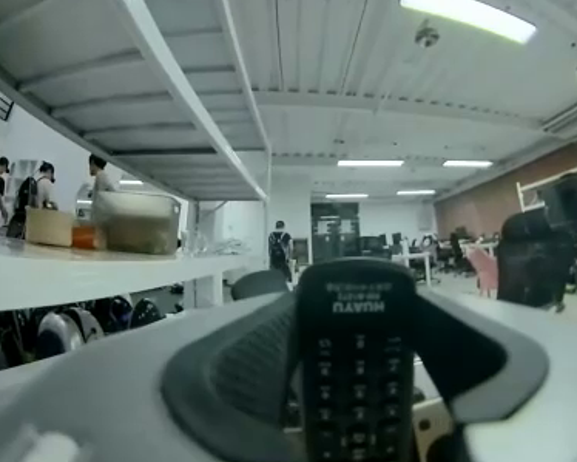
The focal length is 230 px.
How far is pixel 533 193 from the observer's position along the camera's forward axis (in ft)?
9.68

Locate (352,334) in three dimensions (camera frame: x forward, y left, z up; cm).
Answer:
(10.3, -2.7, -4.8)

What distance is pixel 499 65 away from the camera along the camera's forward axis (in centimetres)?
143.7

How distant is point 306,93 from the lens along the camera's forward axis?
2.45m

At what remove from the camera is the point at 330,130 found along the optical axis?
336.0 centimetres

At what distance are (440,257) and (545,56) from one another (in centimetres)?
452.9

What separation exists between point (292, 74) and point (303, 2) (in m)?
0.91

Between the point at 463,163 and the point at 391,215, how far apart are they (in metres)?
1.93

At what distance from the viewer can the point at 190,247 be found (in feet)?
3.38

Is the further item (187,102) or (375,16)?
(375,16)

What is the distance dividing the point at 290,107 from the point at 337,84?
24.17 inches

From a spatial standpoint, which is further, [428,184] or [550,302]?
[428,184]

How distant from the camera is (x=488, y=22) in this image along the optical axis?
31.17 inches

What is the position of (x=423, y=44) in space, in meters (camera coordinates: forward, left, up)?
(1.152, -0.937, 1.363)

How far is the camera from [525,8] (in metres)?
0.67

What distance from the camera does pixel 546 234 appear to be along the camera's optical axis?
2.338 ft

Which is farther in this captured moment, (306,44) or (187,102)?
(306,44)
